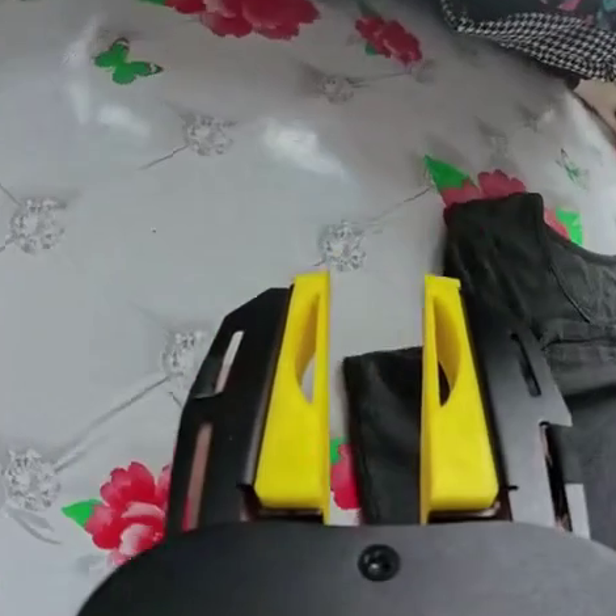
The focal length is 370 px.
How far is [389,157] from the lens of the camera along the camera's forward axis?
29.5 centimetres

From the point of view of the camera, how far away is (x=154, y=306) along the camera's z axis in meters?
0.214

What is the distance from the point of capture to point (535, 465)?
6.1 centimetres

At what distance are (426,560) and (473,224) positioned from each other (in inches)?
11.72

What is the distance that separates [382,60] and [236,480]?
39.1 centimetres

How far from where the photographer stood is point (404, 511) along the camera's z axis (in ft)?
0.731

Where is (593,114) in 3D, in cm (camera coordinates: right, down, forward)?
(54.5, -38.0, 51.0)

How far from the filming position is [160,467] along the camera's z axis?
0.197m

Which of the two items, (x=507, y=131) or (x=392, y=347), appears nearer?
(x=392, y=347)

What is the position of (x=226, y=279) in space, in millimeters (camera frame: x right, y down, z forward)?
(-52, -17, 231)

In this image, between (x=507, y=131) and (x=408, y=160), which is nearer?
(x=408, y=160)

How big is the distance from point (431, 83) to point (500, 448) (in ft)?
1.312

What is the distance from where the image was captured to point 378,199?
11.04 inches

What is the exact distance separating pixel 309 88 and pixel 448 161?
0.489 feet

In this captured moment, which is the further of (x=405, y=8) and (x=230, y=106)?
(x=405, y=8)

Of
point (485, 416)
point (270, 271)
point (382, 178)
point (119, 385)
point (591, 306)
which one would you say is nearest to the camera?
point (485, 416)

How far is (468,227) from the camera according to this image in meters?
0.289

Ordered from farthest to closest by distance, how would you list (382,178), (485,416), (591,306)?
(591,306)
(382,178)
(485,416)

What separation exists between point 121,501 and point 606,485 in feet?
1.467

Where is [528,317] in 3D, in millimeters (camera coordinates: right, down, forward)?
(199, 12, 295)

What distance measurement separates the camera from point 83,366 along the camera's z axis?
0.195 meters

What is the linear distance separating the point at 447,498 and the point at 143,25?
0.366 meters

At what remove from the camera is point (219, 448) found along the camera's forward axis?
2.93 inches
